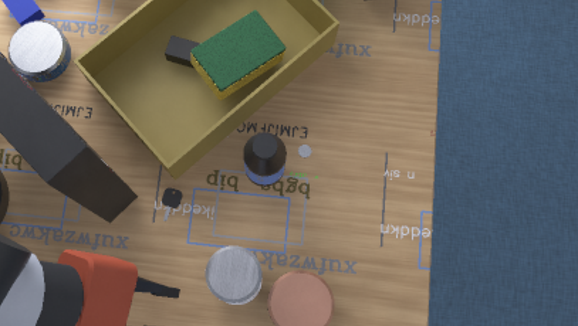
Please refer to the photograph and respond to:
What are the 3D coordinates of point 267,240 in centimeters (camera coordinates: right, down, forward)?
(-3.0, 10.4, 90.4)

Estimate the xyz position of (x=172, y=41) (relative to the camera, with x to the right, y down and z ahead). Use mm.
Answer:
(-165, -172, 932)

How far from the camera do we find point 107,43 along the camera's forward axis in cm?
89.5

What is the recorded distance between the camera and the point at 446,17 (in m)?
1.750

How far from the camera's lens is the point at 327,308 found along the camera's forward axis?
85.3cm

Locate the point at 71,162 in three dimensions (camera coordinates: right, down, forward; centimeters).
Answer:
(-21.3, -0.1, 63.7)

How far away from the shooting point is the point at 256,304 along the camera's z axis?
884 mm

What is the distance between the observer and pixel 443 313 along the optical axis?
5.187 feet

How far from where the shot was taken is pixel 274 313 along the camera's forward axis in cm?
84.8

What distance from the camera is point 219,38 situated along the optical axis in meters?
0.891

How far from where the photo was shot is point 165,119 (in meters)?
0.933

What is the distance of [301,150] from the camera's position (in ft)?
3.058
